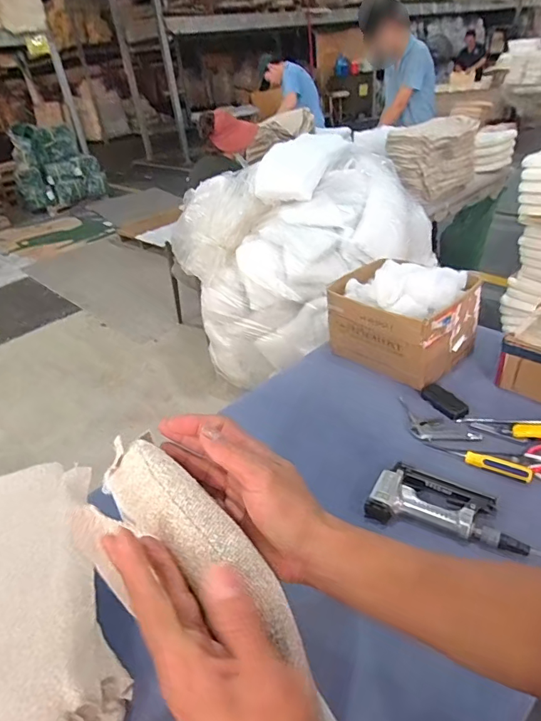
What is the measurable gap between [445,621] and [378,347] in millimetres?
807

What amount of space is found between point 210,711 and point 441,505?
653mm

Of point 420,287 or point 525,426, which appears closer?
point 525,426

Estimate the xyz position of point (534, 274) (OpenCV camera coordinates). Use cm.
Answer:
(114.2, -37.5, 191.4)

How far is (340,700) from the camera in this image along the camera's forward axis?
55.1cm

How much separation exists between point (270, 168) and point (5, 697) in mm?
1791

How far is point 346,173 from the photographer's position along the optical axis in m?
1.782

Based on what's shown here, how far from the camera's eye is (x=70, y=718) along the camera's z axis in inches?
17.68

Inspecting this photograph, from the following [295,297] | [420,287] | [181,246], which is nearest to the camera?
[420,287]

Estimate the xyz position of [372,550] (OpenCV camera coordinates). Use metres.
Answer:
(0.072, 0.134, 0.310)

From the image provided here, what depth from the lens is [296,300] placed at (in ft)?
5.737

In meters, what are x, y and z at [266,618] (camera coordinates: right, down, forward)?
(-0.002, 0.158, 0.269)

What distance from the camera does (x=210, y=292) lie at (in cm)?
191.6

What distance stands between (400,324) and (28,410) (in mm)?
2324

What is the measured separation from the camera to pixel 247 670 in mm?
220

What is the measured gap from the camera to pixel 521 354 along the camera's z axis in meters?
0.946

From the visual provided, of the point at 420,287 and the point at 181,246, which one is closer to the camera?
the point at 420,287

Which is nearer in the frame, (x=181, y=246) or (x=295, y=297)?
(x=295, y=297)

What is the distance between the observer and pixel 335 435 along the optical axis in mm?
945

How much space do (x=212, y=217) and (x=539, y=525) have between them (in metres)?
1.634

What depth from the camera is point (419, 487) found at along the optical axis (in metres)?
0.810

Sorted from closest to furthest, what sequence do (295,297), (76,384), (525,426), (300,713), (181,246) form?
(300,713), (525,426), (295,297), (181,246), (76,384)

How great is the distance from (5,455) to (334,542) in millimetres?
2170
